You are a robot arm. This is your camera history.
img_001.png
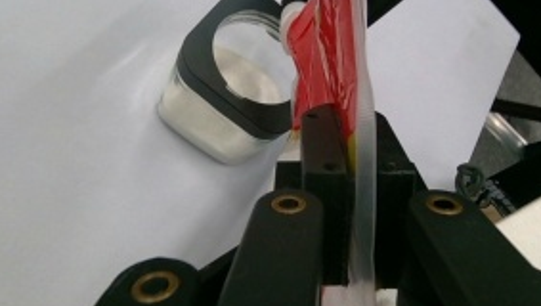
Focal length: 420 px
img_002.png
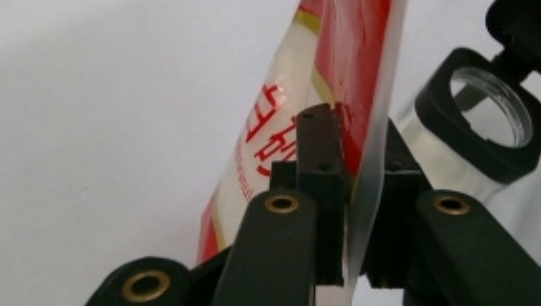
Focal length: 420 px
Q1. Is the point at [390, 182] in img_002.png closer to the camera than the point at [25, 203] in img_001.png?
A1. Yes

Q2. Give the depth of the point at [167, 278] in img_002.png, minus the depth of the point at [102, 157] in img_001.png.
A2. -0.197m

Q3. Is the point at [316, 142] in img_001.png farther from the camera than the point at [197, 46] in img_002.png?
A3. No

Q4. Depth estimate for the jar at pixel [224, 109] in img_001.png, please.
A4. 0.220m

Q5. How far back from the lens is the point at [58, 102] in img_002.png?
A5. 0.244m

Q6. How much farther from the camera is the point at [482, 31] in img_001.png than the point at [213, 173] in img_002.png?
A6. 0.198m

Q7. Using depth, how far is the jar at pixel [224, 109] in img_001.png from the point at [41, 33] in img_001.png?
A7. 0.136m

